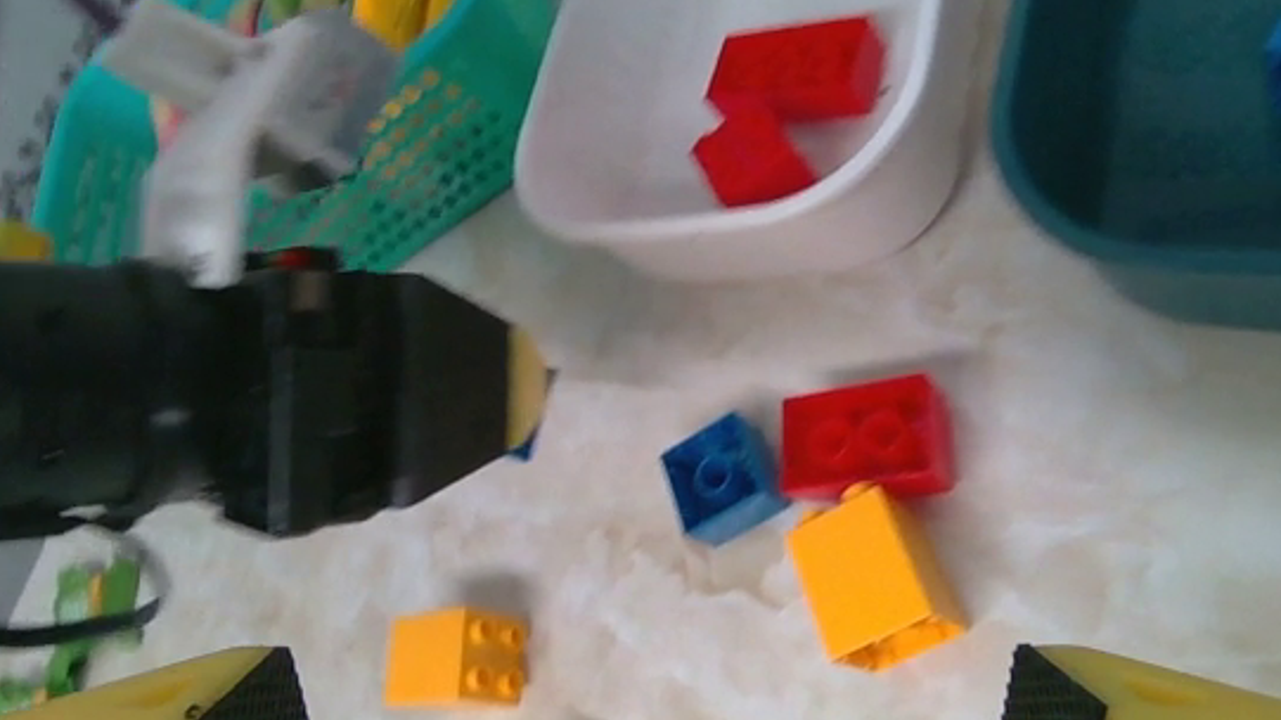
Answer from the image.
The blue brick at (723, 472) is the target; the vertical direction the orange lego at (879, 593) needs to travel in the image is up.
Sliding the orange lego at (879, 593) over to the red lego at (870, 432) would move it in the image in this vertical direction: up.
